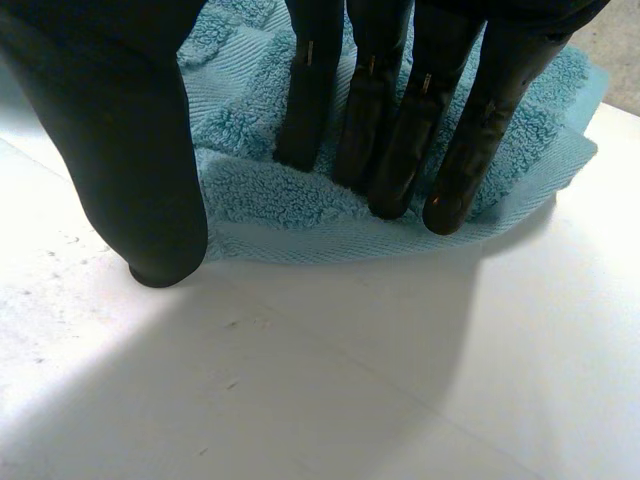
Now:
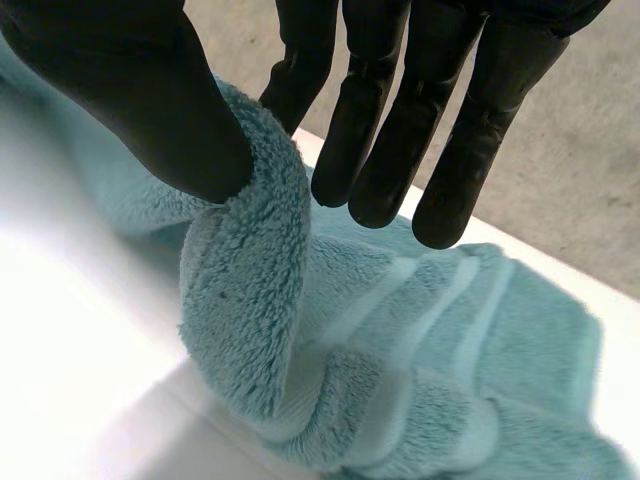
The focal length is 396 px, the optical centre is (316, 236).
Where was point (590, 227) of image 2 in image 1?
[615, 41]
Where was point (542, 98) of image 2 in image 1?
out of view
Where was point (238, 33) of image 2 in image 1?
out of view
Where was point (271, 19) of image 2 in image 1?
out of view
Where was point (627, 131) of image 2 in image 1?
out of view
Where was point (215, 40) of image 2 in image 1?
out of view
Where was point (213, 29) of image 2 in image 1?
out of view
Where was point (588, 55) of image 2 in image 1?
out of view
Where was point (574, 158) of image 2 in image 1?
out of view
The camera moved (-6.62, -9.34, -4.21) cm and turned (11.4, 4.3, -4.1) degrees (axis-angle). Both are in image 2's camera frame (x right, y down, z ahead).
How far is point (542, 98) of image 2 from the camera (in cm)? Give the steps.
In image 1: out of view, so can't triangulate
Estimated depth ≈ 53.8 cm
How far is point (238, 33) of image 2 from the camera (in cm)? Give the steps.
In image 1: out of view, so can't triangulate
Estimated depth ≈ 70.7 cm
